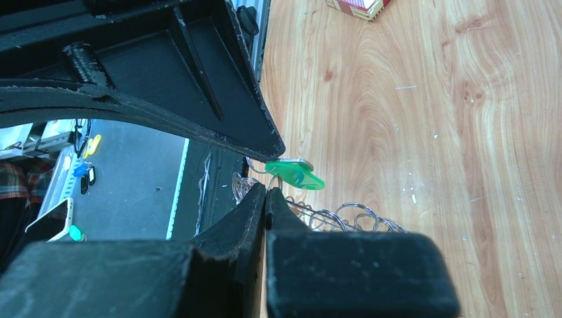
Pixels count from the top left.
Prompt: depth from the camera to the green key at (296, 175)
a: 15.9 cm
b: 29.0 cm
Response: a

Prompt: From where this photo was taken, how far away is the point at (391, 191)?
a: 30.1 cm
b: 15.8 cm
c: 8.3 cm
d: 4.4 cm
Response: a

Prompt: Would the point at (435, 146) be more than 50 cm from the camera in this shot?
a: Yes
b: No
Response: b

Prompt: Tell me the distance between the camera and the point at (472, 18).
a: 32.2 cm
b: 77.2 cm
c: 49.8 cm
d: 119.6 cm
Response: a

